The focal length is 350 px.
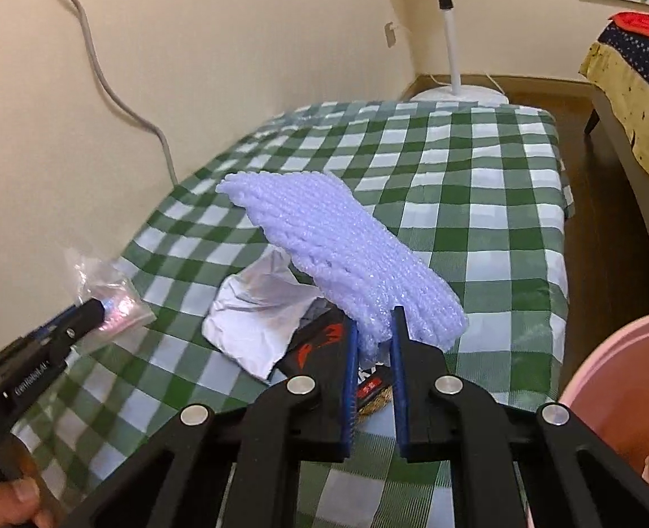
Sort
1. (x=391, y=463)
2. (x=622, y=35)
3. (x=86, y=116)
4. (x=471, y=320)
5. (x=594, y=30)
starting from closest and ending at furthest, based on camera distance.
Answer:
(x=391, y=463) → (x=471, y=320) → (x=86, y=116) → (x=622, y=35) → (x=594, y=30)

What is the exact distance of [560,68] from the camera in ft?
3.326

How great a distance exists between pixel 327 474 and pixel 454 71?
132.0 cm

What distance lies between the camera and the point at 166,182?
45.1 centimetres

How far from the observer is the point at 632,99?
43.1cm

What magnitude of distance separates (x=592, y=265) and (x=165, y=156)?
2.770 ft

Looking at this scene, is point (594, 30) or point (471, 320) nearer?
point (471, 320)

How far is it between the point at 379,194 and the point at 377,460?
0.804 ft

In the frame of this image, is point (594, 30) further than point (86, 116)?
Yes

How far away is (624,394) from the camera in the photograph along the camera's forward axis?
20.0 cm

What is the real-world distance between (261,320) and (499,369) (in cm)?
16.4

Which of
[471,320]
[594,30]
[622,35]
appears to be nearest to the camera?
[471,320]

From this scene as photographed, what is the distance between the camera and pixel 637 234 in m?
0.586

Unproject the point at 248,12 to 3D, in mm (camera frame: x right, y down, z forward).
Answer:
(-155, -443, 495)

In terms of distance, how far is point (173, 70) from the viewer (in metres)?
0.409

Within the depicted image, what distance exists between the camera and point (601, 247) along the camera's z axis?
0.615 meters

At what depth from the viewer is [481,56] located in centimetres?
113.6

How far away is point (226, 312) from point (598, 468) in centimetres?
24.9

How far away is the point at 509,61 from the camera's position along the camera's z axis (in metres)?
1.099

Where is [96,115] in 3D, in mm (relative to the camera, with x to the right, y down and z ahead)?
(-289, -170, 330)

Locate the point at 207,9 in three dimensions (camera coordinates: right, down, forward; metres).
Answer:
(-0.204, -0.390, 0.419)

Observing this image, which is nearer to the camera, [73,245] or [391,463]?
[391,463]

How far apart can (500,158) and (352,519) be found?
346 mm
